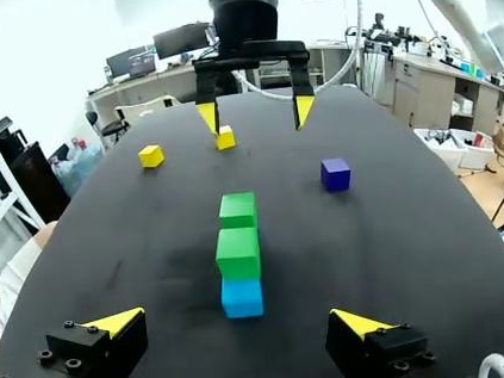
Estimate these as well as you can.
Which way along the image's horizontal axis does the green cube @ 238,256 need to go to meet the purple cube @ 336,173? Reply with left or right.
Right

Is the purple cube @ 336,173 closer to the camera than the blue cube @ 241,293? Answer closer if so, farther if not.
Farther

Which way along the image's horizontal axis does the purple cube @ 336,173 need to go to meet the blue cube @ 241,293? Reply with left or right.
Left

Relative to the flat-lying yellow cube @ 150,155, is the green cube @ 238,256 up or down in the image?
Down

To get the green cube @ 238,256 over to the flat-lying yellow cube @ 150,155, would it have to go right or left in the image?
Left

